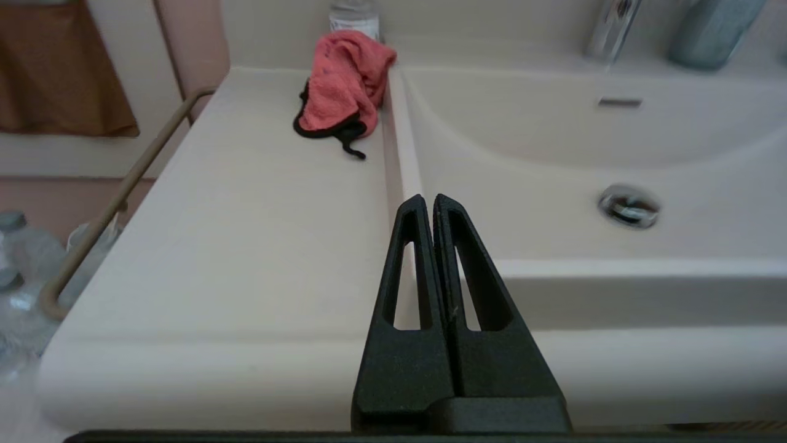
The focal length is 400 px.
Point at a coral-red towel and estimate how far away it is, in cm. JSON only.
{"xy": [342, 93], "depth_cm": 45.4}
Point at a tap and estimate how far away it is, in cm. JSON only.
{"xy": [618, 20], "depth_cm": 51.5}
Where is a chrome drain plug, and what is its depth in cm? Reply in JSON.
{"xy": [629, 207], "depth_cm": 48.8}
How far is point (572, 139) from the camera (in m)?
0.535
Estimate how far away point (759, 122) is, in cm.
51.6
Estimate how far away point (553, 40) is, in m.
0.591
